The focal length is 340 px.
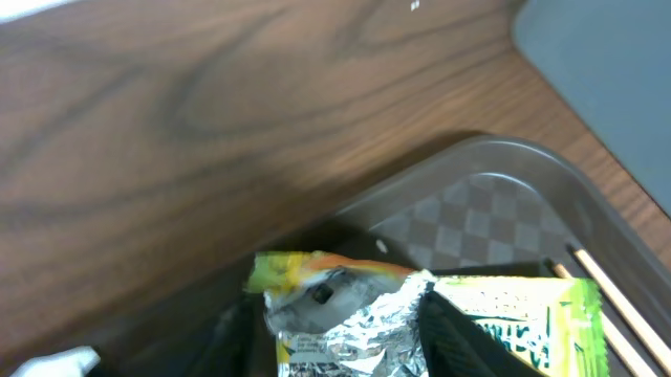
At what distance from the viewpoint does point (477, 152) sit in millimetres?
171

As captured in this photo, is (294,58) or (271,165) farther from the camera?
(294,58)

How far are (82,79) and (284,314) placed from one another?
0.17m

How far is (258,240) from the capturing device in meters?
0.15

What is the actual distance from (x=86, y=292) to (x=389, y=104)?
0.17 metres

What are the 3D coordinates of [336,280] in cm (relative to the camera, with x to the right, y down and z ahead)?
(-0.1, 2.4, 9.1)

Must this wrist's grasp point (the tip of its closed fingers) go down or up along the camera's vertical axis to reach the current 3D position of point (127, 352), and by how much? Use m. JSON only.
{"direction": "down", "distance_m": 0.029}

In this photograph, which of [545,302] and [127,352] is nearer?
[545,302]

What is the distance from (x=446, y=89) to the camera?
193 millimetres

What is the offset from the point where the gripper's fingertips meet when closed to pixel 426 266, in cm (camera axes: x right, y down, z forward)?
(4.0, 0.1, 5.6)

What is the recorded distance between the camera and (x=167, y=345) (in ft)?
0.43

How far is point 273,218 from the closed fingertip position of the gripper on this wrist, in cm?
7.1

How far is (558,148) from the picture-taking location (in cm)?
18.5

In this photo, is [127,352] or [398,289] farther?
[127,352]

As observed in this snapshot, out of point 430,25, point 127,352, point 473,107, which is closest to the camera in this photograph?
point 127,352

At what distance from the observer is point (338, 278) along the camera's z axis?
0.299 feet

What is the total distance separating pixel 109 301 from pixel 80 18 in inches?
6.24

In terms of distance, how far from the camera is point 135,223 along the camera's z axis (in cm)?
15.0

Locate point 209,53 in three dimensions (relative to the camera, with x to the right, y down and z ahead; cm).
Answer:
(-7.1, -7.5, 18.7)

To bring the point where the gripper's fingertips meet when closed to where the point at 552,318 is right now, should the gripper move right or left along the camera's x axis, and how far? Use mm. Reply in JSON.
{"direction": "right", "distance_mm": 68}

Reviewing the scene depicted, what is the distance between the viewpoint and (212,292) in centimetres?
14.0

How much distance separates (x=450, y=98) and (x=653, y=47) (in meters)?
0.09

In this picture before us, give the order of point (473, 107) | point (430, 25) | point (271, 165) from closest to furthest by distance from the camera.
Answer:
point (271, 165)
point (473, 107)
point (430, 25)

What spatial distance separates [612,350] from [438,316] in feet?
0.40

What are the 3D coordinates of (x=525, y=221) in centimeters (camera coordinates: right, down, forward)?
(9.0, 1.6, 16.3)

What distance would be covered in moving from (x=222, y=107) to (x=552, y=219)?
0.570 feet

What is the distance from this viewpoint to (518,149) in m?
0.17
